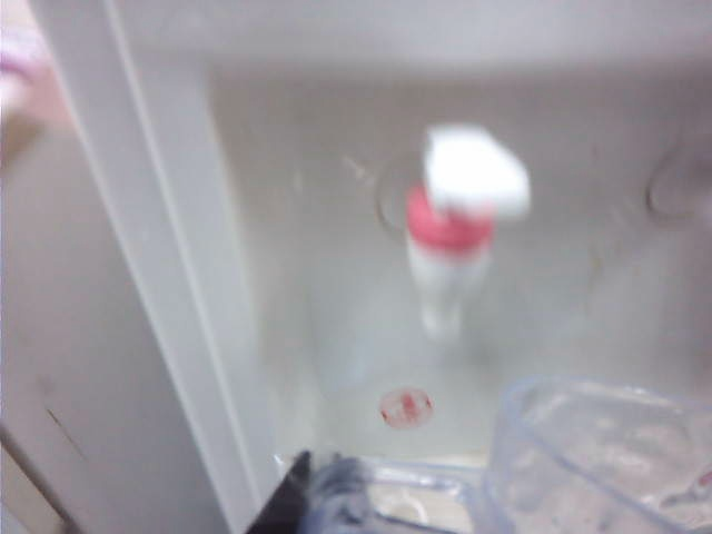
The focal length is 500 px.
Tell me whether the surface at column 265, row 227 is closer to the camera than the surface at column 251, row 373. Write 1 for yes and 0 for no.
1

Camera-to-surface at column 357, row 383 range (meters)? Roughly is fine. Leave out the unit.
0.23

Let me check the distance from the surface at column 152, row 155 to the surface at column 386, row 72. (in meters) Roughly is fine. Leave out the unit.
0.06

